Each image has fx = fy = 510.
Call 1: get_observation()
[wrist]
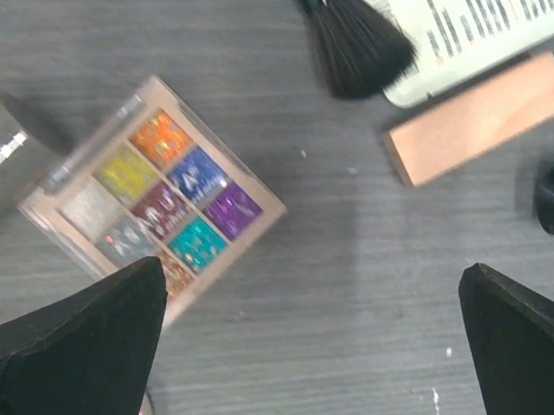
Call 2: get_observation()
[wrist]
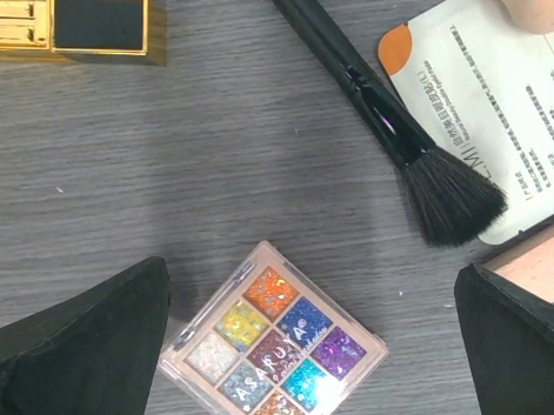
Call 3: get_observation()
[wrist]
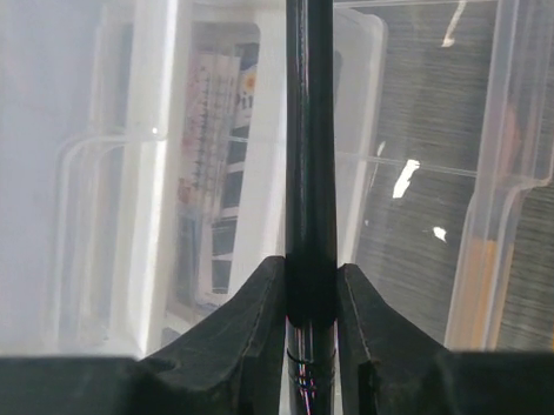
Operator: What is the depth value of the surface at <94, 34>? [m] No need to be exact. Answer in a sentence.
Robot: It's 0.17m away.
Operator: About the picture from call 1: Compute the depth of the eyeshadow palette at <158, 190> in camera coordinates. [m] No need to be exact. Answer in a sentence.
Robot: The eyeshadow palette at <158, 190> sits about 0.20m away.
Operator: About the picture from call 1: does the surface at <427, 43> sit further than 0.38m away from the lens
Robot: no
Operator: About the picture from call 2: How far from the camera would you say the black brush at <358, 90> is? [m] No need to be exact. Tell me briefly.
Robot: Roughly 0.20m.
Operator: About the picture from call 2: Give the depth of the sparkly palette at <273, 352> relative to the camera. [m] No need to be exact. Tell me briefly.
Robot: Approximately 0.21m.
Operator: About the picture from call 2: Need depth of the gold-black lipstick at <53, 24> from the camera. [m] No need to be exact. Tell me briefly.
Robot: Estimated at 0.20m.
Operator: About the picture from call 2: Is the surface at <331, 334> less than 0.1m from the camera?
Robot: no
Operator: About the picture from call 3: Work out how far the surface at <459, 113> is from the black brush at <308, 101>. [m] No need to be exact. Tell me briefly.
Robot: 0.15m or so.
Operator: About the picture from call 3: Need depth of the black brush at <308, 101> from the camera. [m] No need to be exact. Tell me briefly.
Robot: Maybe 0.12m.
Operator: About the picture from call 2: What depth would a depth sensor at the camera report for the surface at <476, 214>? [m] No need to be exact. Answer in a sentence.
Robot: It's 0.19m away.
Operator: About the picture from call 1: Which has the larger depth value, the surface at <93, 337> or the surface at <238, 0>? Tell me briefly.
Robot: The surface at <238, 0>, by depth.
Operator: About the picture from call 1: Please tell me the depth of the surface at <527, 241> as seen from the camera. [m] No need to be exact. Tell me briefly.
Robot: 0.22m, roughly.
